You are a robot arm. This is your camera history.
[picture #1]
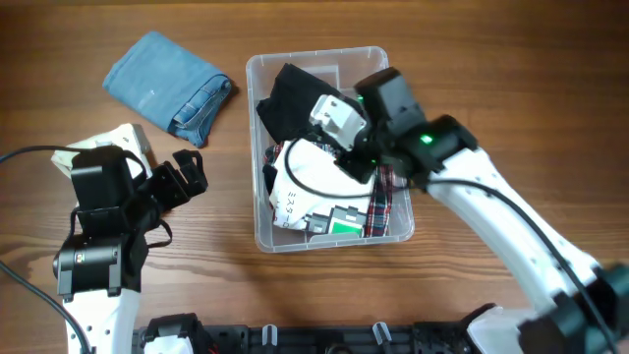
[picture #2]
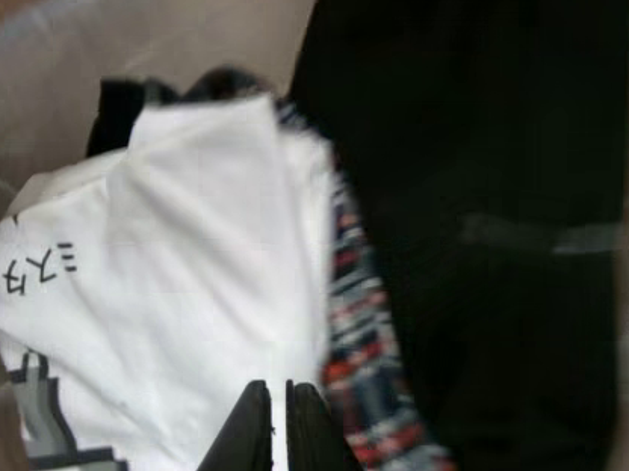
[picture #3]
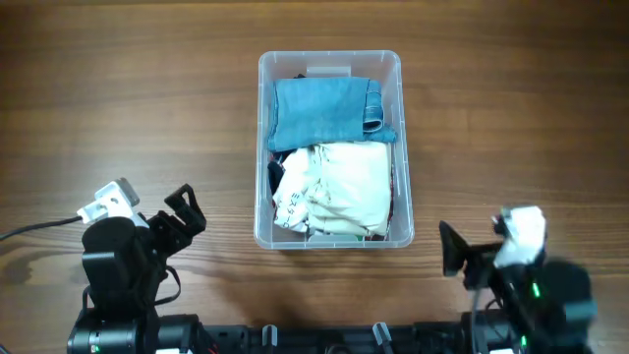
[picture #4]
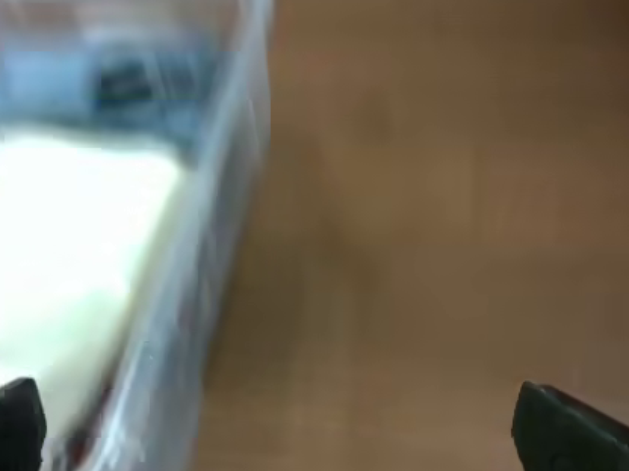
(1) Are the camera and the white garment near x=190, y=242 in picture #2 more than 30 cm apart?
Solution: No
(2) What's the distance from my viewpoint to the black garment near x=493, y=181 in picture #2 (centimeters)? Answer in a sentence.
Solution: I'd estimate 22.5 cm.
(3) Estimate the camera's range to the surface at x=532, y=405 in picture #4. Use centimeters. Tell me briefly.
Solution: Depth: 9.3 cm.
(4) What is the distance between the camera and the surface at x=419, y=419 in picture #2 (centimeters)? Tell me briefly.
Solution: 19.4 cm from the camera.
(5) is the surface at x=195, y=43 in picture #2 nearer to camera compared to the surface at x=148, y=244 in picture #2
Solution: No
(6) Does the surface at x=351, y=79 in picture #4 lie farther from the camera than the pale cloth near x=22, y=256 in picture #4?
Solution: Yes
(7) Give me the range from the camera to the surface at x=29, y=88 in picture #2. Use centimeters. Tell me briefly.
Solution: 28.1 cm or so.
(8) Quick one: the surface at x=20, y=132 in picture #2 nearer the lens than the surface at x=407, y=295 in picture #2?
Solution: No
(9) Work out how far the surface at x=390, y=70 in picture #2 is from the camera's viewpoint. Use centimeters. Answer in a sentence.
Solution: The depth is 20.7 cm.
